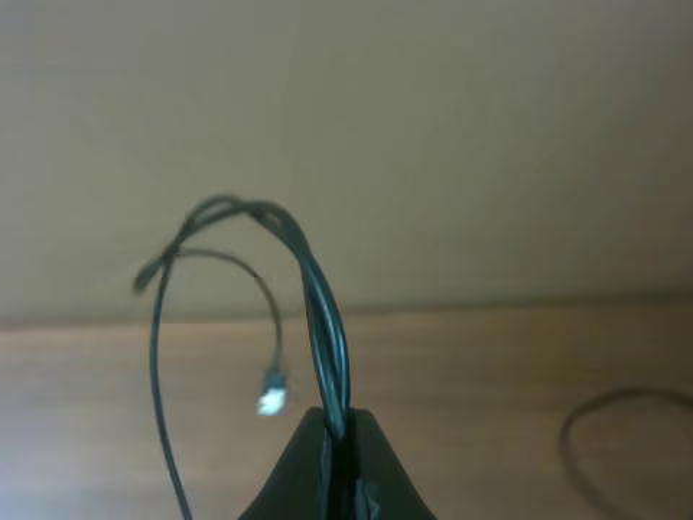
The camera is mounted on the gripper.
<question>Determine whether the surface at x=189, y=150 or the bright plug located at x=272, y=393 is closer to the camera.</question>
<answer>the surface at x=189, y=150</answer>
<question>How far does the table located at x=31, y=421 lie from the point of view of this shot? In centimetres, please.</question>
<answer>approximately 44 cm</answer>
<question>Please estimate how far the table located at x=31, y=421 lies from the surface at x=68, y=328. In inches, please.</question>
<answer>approximately 4 in</answer>
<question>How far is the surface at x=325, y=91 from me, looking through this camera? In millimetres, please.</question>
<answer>approximately 360 mm</answer>
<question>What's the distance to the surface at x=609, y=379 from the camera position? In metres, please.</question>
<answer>approximately 0.48 m</answer>
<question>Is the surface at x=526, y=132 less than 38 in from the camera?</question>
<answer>yep</answer>
